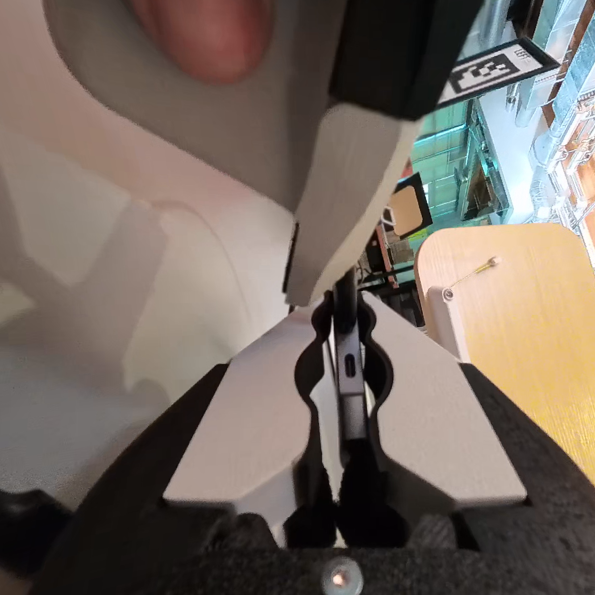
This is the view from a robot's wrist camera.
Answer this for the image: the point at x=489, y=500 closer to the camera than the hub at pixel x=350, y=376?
yes
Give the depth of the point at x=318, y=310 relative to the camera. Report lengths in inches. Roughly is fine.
The depth is 5 in.
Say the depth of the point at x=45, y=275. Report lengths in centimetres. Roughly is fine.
The point at x=45, y=275 sits about 12 cm away.
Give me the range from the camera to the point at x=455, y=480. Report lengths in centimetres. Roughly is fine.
6 cm from the camera.
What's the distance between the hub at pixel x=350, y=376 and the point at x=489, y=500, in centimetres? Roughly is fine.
Around 5 cm.
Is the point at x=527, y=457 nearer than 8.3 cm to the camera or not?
yes
